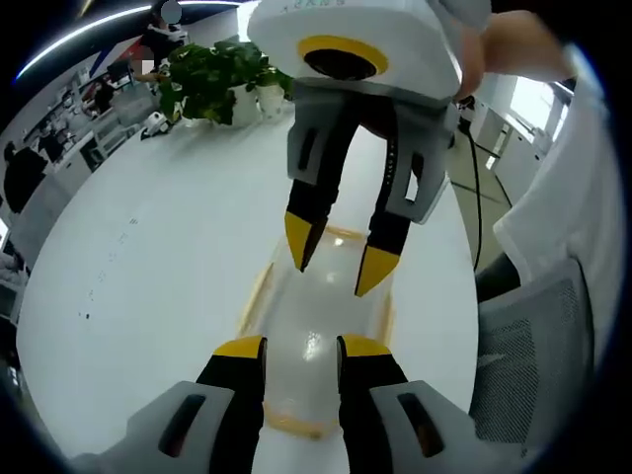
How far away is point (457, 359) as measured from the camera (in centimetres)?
17.5

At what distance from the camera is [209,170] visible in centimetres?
37.9

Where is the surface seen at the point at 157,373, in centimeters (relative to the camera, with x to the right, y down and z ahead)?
(-18.8, 16.5, 16.2)

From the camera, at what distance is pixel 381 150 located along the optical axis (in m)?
0.413

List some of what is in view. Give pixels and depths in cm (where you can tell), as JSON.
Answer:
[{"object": "white table", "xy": [148, 286], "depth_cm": 23.0}, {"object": "clear container", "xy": [316, 326]}]

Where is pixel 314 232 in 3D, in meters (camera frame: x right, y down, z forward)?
(0.002, -0.004, 0.139)

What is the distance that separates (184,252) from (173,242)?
0.113 feet

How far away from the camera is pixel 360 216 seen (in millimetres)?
301

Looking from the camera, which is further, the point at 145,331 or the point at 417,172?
the point at 145,331

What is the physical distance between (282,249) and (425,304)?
0.195m

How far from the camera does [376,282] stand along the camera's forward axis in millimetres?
127

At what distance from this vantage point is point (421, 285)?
23.6 centimetres

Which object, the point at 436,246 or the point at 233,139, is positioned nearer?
the point at 436,246

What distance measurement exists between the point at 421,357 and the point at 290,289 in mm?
174

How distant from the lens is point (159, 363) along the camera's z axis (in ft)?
0.560

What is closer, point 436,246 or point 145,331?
point 145,331

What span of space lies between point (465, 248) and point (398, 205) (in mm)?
261

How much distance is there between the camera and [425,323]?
20.7 centimetres
